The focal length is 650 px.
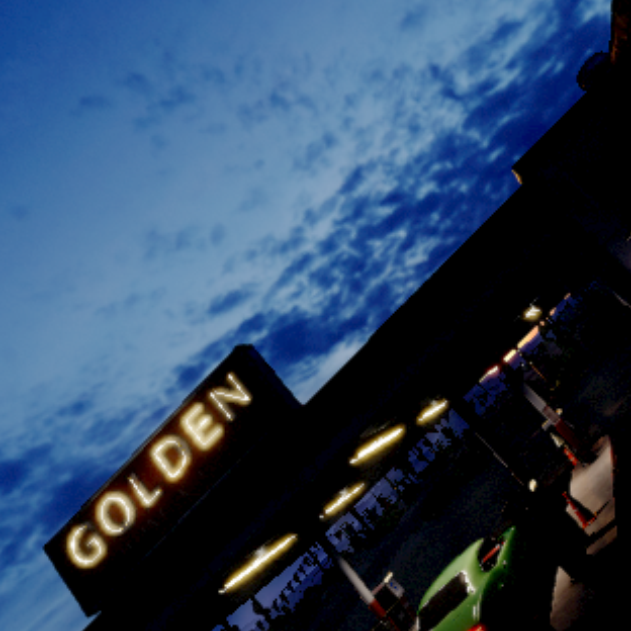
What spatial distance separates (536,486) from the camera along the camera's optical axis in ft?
38.4

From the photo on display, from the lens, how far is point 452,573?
12.2 metres

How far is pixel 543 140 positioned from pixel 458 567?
8105 mm

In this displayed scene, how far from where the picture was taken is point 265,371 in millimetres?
12141

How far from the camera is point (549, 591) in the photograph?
11999mm

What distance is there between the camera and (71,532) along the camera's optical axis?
44.6 feet

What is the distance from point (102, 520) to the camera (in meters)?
13.3

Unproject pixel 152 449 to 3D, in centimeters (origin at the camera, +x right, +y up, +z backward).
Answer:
(-275, -232, -1290)

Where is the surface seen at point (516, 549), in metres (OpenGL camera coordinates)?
(4.12, -4.62, -13.09)

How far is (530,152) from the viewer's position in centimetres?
793

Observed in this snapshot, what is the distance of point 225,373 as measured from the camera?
12.3 metres

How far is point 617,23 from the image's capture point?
12.3ft

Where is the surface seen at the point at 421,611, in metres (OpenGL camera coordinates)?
(2.03, -5.22, -12.17)
